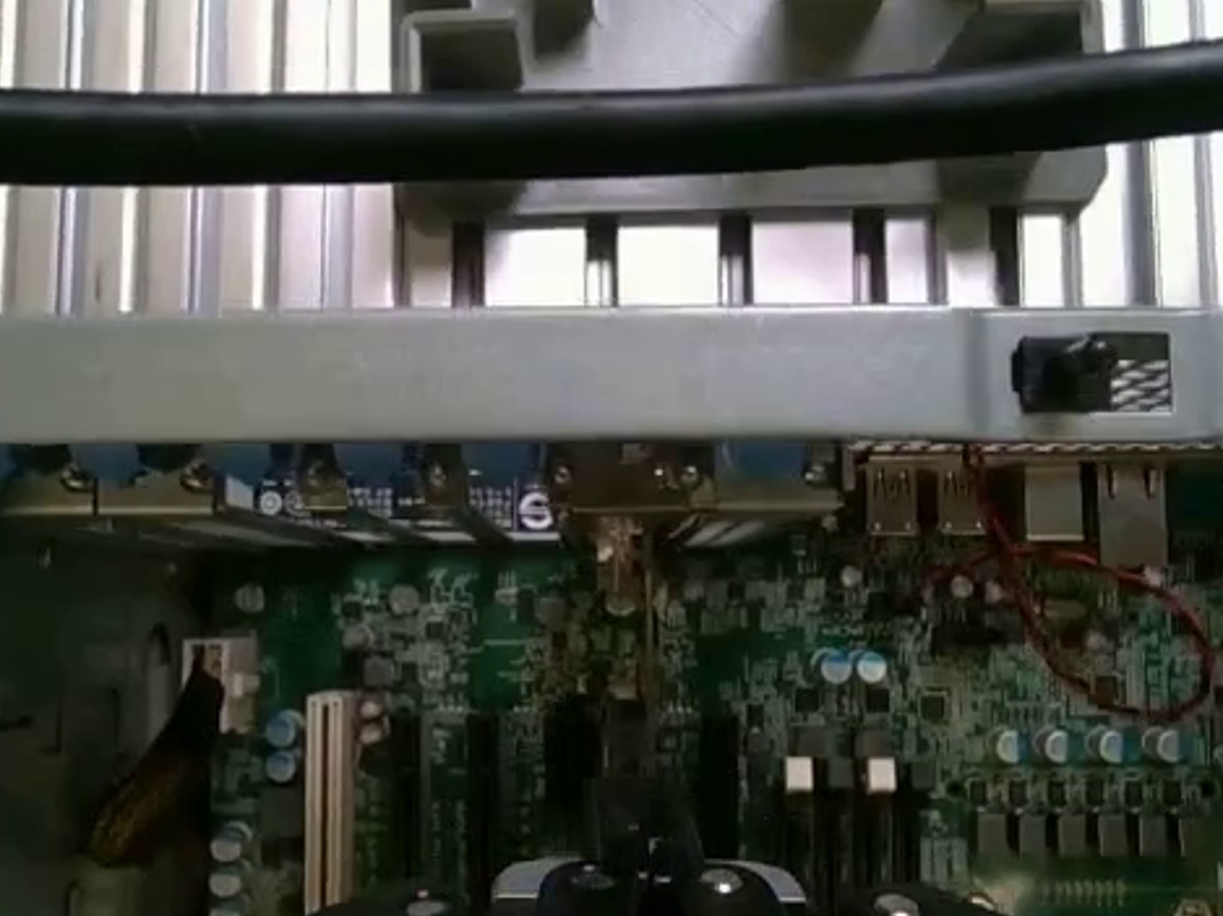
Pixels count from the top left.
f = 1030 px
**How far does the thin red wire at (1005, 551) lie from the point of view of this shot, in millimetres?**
Around 263mm.

